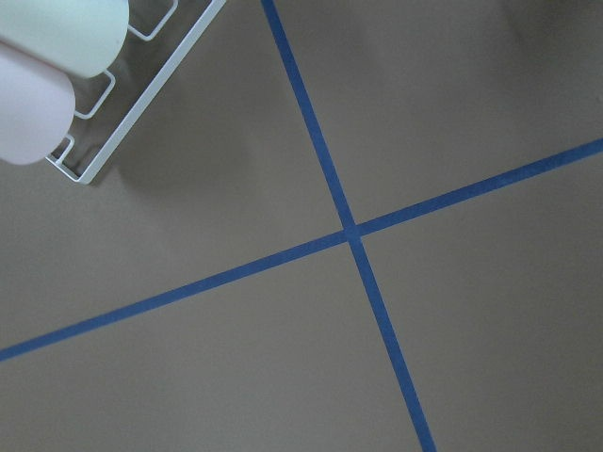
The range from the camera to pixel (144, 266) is 0.37 m.
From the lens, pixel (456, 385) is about 0.33 m away.
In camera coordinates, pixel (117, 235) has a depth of 0.38 m.
